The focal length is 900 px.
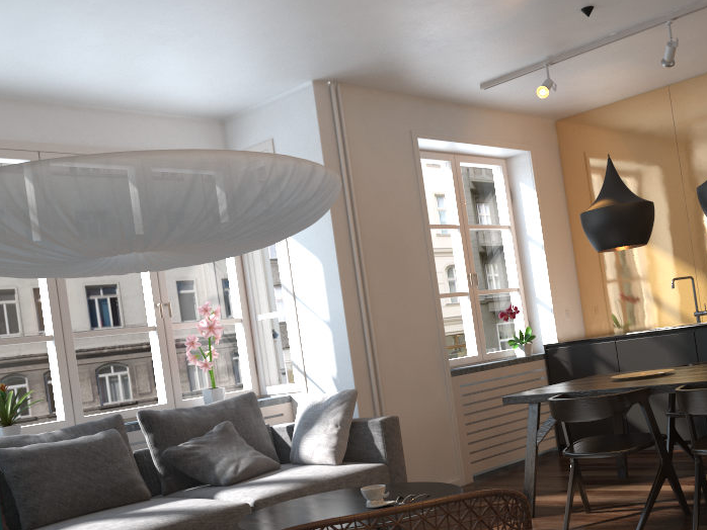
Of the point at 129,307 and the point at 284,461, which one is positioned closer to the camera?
the point at 284,461

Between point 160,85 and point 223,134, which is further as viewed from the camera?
point 223,134

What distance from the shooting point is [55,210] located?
2.46 m

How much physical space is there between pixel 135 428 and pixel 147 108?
210cm

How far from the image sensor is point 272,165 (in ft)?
8.60

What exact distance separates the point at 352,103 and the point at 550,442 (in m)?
3.09

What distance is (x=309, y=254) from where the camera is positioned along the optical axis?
5888mm

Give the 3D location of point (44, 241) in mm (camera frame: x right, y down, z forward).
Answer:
(-878, -64, 2612)

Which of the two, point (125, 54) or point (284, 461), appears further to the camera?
point (284, 461)

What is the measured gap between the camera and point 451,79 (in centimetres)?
618

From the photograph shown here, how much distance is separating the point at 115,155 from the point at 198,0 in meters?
2.20

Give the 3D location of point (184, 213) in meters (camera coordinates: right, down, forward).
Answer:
(-0.48, -0.14, 2.60)

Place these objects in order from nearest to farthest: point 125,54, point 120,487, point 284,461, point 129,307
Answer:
point 120,487 < point 125,54 < point 284,461 < point 129,307

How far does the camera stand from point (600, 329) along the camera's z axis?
754cm

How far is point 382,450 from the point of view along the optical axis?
4.94 m

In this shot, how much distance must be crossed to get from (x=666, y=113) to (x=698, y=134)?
319 mm

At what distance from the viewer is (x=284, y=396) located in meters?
6.02

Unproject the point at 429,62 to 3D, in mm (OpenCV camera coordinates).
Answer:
(487, -1277, 5746)

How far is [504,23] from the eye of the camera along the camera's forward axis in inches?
205

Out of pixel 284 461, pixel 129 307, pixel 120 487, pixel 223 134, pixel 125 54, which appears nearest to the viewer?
pixel 120 487

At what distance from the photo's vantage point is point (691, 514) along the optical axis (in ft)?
14.2

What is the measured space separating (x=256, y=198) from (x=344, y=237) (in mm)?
3121

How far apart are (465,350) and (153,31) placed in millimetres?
47780
